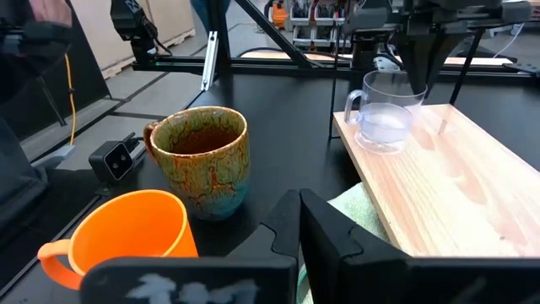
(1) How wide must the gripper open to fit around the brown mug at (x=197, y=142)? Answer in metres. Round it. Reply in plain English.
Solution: Edge to edge, the brown mug at (x=197, y=142) spans 0.09 metres.
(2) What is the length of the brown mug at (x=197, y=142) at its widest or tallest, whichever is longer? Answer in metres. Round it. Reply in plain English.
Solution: From one end to the other, the brown mug at (x=197, y=142) is roughly 0.13 metres.
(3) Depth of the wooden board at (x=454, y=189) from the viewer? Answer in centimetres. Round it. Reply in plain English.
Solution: The wooden board at (x=454, y=189) appears at a camera distance of 30 centimetres.
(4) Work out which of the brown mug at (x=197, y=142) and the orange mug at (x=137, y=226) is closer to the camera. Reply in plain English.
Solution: In the comparison between the brown mug at (x=197, y=142) and the orange mug at (x=137, y=226), the closer to the camera is the orange mug.
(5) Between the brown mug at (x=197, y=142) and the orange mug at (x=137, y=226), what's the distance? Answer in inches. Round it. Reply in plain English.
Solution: distance from the brown mug at (x=197, y=142) to the orange mug at (x=137, y=226) is roughly 5 inches
